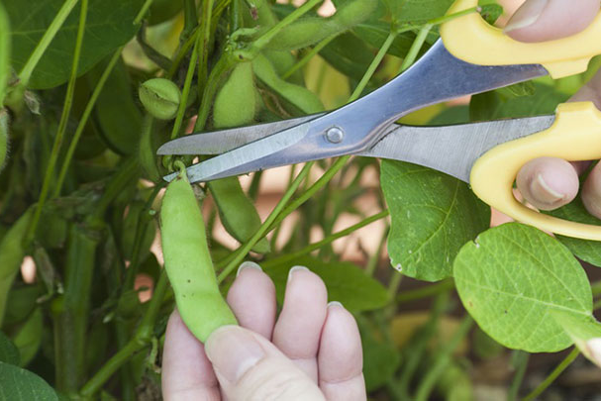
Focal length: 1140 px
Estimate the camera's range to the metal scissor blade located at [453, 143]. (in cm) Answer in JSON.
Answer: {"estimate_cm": 36.4}
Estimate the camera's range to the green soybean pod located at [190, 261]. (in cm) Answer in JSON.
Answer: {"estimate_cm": 33.1}
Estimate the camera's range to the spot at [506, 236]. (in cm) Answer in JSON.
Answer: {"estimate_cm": 34.8}
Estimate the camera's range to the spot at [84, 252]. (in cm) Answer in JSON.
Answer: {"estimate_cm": 40.4}
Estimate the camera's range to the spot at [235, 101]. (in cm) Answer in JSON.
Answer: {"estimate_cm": 34.3}
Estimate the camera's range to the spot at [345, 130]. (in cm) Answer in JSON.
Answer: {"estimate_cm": 36.2}
